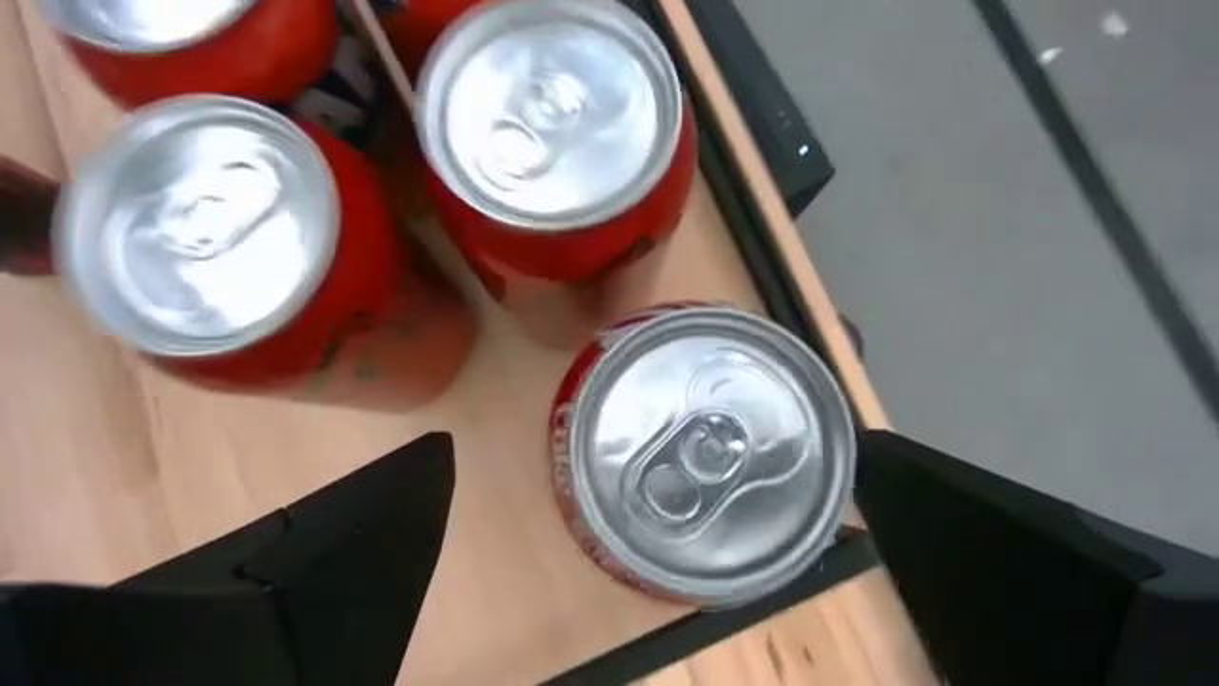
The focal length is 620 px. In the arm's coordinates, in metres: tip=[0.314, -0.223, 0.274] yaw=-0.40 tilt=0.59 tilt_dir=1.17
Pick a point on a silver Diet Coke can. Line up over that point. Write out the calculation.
Silver Diet Coke can: pixel (705, 431)
Where the gripper would land: (662, 454)
Gap right in the picture ≈ 0.009 m
Gap up in the picture ≈ 0.004 m
Picture right, in the arm's axes = (cos(yaw), sin(yaw)) = (cos(-0.40), sin(-0.40)) = (0.921, -0.389)
Picture up, in the arm's axes = (-sin(yaw), cos(yaw)) = (0.389, 0.921)
Move = gap right * picture right + gap up * picture up = 0.009 * (0.921, -0.389) + 0.004 * (0.389, 0.921) = (0.010, 0.000) m
Goal = tip + move = (0.314, -0.223) + (0.010, 0.000) = (0.324, -0.223) m
Distance to move = sqrt(0.010^2 + 0.000^2) = 0.010 m
Lined up already (within 0.02 m)? 0.010 < 0.02, so yes
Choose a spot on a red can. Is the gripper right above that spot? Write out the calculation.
Red can: pixel (239, 265)
Where the gripper would land: (662, 454)
Gap right in the picture ≈ -0.084 m
Gap up in the picture ≈ 0.036 m
Picture right, in the arm's axes = (cos(yaw), sin(yaw)) = (cos(-0.40), sin(-0.40)) = (0.921, -0.389)
Picture up, in the arm's axes = (-sin(yaw), cos(yaw)) = (0.389, 0.921)
Move = gap right * picture right + gap up * picture up = -0.084 * (0.921, -0.389) + 0.036 * (0.389, 0.921) = (-0.063, 0.066) m
Goal = tip + move = (0.314, -0.223) + (-0.063, 0.066) = (0.251, -0.157) m
Distance to move = sqrt((-0.063)^2 + 0.066^2) = 0.091 m
Lined up (within 0.02 m)? 0.091 >= 0.02, so no
